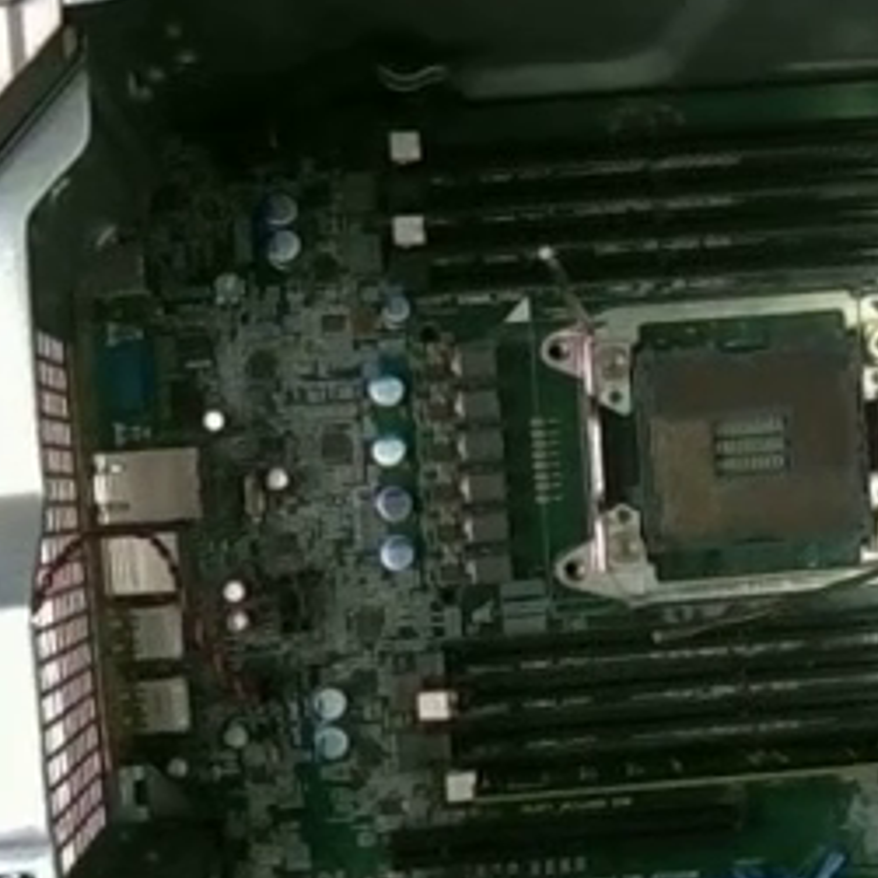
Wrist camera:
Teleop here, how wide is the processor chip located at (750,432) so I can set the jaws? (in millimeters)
around 56 mm
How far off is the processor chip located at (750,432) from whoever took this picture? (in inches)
around 13.8 in
